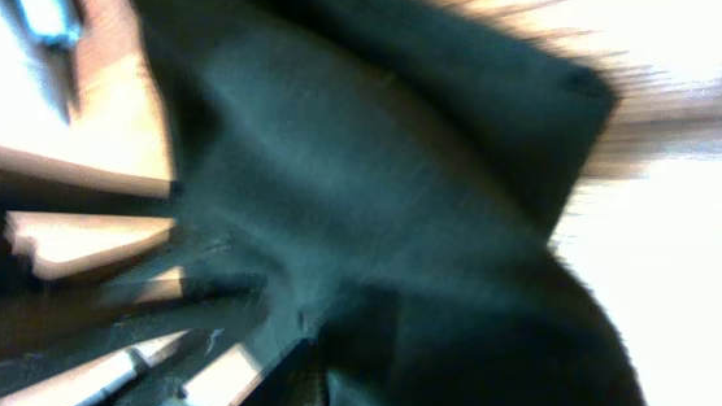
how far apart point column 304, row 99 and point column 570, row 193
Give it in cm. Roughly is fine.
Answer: approx 11 centimetres
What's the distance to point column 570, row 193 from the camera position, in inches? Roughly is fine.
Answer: Around 5 inches.
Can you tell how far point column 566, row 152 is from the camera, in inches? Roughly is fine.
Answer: 5 inches from the camera.
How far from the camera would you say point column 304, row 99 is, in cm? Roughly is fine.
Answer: 18 centimetres, roughly.
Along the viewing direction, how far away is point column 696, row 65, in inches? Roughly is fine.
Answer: About 4 inches.
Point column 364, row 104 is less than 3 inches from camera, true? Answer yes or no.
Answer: No.
